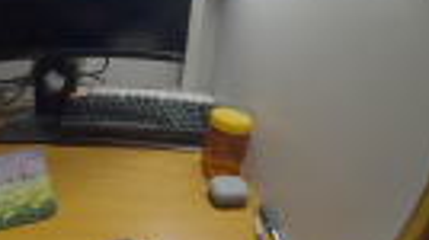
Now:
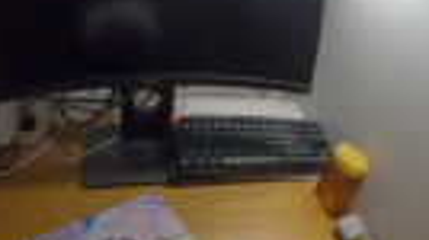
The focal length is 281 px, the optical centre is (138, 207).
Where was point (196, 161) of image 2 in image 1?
[75, 123]
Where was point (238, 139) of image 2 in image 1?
[122, 110]
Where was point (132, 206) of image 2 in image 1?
[16, 154]
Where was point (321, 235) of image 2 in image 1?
[193, 193]
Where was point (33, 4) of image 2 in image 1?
out of view
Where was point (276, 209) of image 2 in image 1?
[146, 168]
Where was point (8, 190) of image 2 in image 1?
out of view
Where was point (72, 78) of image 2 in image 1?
out of view
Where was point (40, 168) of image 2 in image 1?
out of view
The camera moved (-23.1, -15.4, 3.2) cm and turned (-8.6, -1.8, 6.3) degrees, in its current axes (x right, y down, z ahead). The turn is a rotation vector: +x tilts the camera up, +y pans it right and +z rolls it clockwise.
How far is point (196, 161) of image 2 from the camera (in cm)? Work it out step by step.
In image 1: (75, 123)
Lens distortion: too large to triangulate
Depth ~ 47.0 cm
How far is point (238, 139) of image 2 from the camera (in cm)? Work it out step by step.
In image 1: (122, 110)
Lens distortion: too large to triangulate
Depth ~ 49.7 cm
